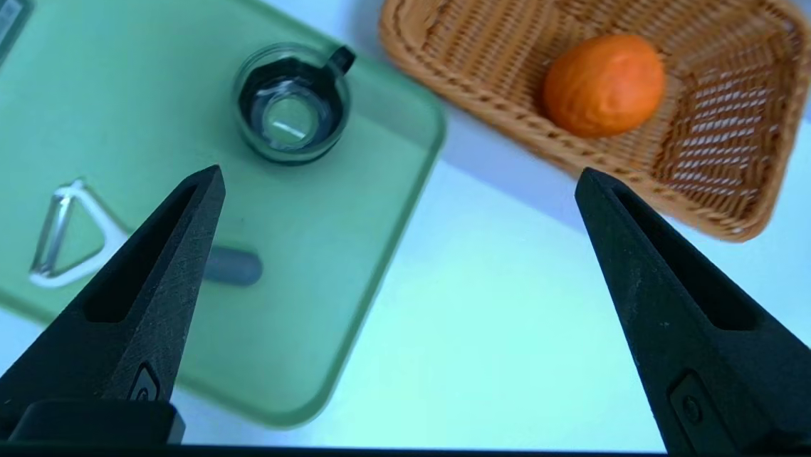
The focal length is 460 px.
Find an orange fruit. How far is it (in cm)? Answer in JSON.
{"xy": [604, 85], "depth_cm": 30.6}
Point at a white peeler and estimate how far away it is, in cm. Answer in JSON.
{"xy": [67, 239], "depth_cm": 30.6}
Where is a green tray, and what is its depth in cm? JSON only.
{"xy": [327, 243], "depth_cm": 33.6}
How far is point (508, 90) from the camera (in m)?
0.370
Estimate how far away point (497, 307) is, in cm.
35.2
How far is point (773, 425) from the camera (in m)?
0.061
